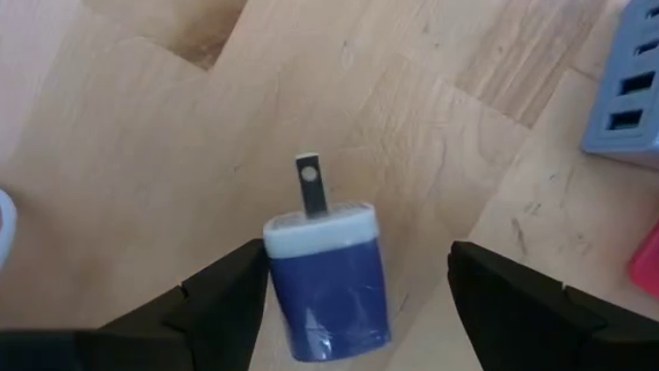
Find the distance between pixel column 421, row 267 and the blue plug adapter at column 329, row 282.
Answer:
Roughly 1.6 inches
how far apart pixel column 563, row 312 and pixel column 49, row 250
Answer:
Roughly 5.8 inches
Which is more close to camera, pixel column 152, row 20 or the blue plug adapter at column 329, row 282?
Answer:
The blue plug adapter at column 329, row 282
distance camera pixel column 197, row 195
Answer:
Roughly 4.7 inches
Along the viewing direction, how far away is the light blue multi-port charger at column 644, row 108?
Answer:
Roughly 3.7 inches
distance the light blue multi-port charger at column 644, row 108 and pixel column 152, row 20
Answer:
Roughly 5.5 inches
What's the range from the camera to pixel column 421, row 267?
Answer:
Roughly 4.7 inches
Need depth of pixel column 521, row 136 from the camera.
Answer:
Roughly 4.5 inches
